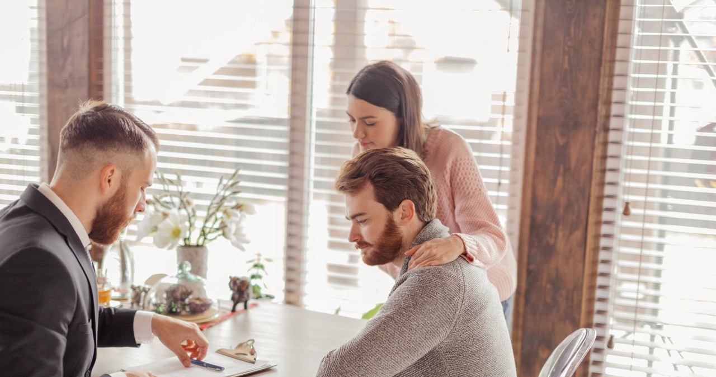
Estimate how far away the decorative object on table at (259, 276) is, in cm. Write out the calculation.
Edge pixels: (258, 253), (261, 299)
Physical span: about 18.6 cm
Span in pixels = sqrt((261 - 258)^2 + (299 - 253)^2) = 46 px
Focal length: about 650 px
Distance = focal length * physical span / span in pixels = 650 * 18.6 / 46 = 262.8 cm
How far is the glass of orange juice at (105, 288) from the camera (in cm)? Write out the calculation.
Edge pixels: (102, 273), (105, 306)
Physical span: about 11.3 cm
Span in pixels = sqrt((105 - 102)^2 + (306 - 273)^2) = 33 px
Distance = focal length * physical span / span in pixels = 650 * 11.3 / 33 = 222.6 cm
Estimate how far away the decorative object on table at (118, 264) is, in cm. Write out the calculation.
Edge pixels: (127, 228), (126, 300)
Physical span: about 28.1 cm
Span in pixels = sqrt((127 - 126)^2 + (300 - 228)^2) = 72 px
Distance = focal length * physical span / span in pixels = 650 * 28.1 / 72 = 253.7 cm
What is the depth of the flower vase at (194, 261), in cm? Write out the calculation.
Edge pixels: (202, 245), (202, 278)
Physical span: about 11.9 cm
Span in pixels = 278 - 245 = 33 px
Distance = focal length * physical span / span in pixels = 650 * 11.9 / 33 = 234.4 cm
